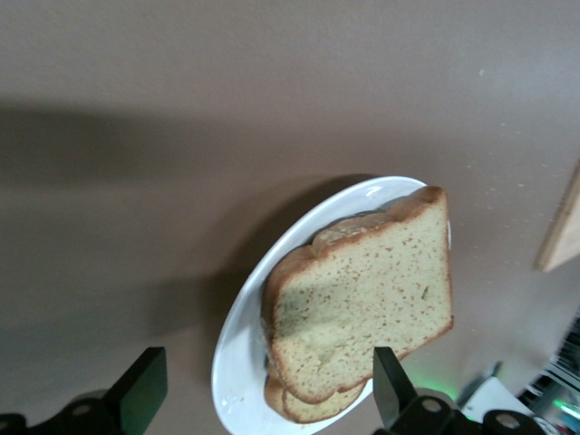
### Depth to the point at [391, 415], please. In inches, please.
It's about 4.7 inches away.

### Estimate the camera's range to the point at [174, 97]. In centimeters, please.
Estimated at 15.9 centimeters.

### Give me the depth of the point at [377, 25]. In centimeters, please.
The camera is 21.1 centimeters from the point at [377, 25].

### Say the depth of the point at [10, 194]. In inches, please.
Its depth is about 5.4 inches.

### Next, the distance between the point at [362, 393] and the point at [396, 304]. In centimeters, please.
approx 10.4 centimeters

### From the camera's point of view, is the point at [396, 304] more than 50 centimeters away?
No.

